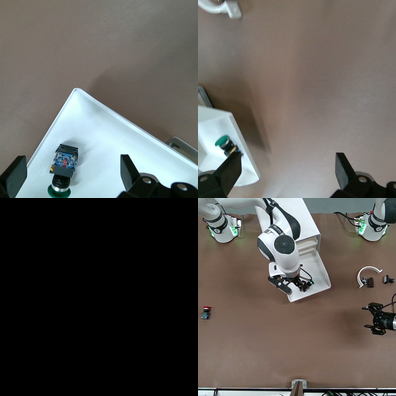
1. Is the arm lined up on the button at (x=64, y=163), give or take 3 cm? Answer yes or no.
no
